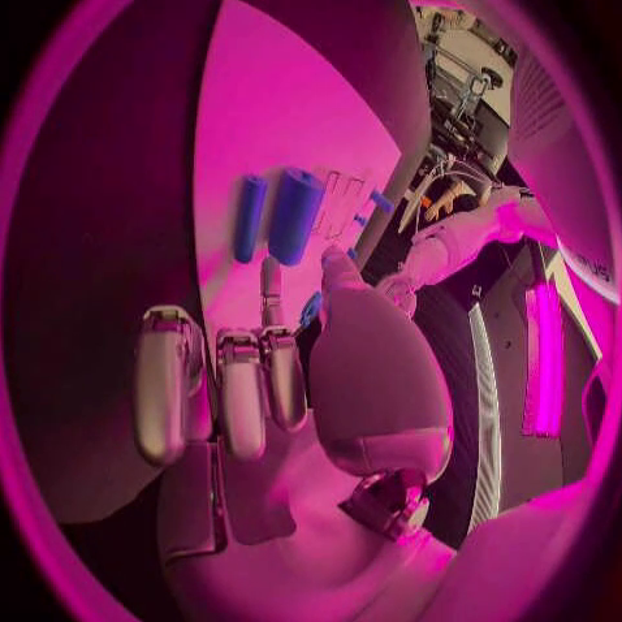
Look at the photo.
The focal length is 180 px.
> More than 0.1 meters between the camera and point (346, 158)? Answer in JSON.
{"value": true}
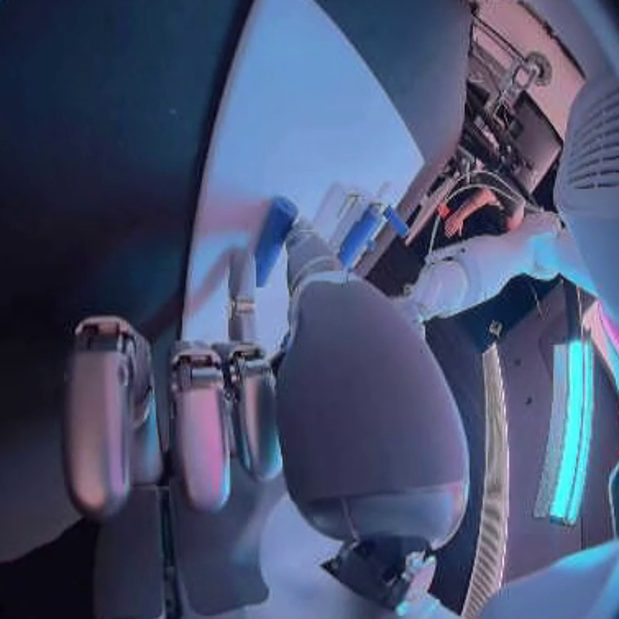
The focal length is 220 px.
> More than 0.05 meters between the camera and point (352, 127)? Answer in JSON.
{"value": true}
